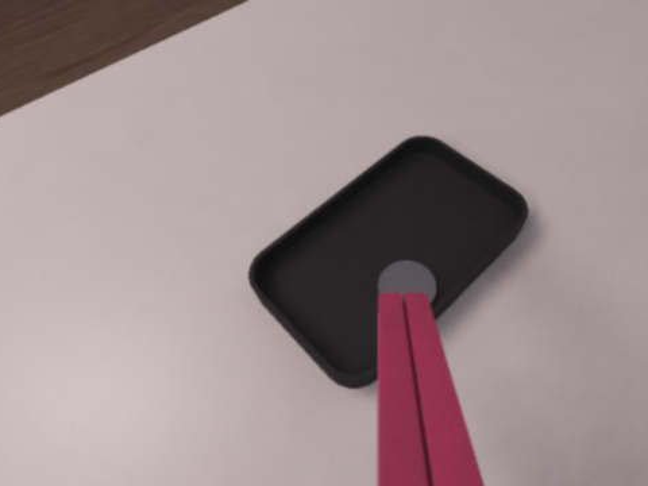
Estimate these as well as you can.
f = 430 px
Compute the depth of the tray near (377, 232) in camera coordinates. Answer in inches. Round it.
7
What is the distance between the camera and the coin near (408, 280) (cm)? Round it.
17
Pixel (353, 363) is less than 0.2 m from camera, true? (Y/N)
Y
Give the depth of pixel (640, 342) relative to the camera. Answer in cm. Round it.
15
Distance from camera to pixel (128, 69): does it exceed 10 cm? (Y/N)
Y
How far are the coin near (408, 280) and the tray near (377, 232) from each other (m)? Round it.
0.03
